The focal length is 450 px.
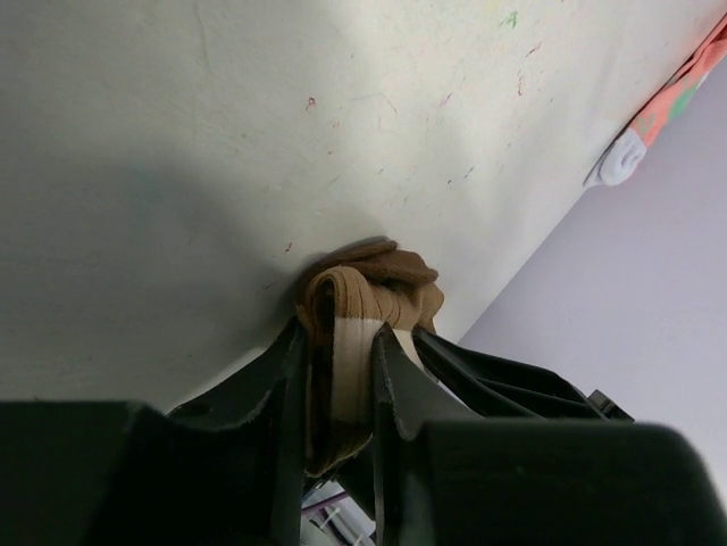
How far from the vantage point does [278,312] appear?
0.468 feet

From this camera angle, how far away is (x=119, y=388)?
10.6 cm

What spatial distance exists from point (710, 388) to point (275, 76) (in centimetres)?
67.8

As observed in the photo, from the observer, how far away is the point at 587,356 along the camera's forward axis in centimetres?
60.7

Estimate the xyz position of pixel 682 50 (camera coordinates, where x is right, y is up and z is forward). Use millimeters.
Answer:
(300, 211, 412)

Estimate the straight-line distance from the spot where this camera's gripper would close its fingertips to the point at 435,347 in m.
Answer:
0.040

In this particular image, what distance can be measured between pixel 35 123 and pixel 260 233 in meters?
0.055

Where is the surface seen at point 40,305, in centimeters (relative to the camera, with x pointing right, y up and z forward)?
(-5.4, -0.5, 7.4)

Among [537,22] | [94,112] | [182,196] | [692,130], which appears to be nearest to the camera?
[94,112]

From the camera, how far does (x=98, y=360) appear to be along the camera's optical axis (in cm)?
9.4

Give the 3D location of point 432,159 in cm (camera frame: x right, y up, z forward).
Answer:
(2.4, 4.0, 15.3)

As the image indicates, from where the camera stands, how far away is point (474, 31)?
4.66 inches

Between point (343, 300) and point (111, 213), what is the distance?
2.64 inches

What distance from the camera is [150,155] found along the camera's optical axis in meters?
0.071

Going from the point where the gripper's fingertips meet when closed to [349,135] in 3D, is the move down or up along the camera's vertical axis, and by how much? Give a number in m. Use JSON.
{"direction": "up", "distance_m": 0.052}

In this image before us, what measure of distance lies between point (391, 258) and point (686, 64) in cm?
52.5

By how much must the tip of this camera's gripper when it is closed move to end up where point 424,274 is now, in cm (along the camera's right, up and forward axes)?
(3.0, 1.8, 1.9)

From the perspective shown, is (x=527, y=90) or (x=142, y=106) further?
(x=527, y=90)

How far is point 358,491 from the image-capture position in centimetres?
39.7

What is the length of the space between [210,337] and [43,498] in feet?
0.306

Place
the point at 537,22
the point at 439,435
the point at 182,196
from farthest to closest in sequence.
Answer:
1. the point at 537,22
2. the point at 182,196
3. the point at 439,435

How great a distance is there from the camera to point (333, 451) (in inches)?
4.83

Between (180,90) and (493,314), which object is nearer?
(180,90)

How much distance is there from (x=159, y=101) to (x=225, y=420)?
0.049 metres

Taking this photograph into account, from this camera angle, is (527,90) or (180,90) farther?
(527,90)

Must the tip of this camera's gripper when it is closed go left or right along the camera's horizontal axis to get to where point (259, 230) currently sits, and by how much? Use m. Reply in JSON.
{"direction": "left", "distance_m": 0.018}

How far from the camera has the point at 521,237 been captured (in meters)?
0.427
